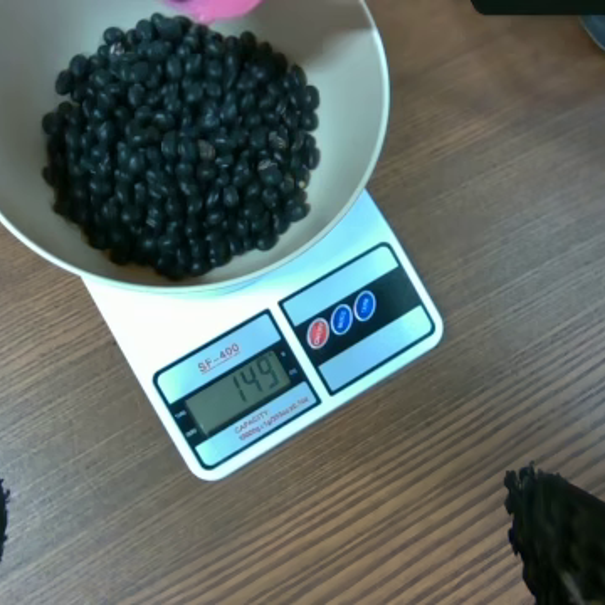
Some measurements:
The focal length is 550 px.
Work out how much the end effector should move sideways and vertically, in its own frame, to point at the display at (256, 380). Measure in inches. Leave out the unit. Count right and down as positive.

-0.3, 3.3

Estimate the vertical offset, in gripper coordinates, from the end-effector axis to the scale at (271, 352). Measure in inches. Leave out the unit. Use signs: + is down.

2.8

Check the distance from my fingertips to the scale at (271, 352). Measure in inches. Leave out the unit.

7.2

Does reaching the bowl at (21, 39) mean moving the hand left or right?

left

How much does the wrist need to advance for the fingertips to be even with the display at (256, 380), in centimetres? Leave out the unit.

16.0

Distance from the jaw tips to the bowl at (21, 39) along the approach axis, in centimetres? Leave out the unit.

18.7

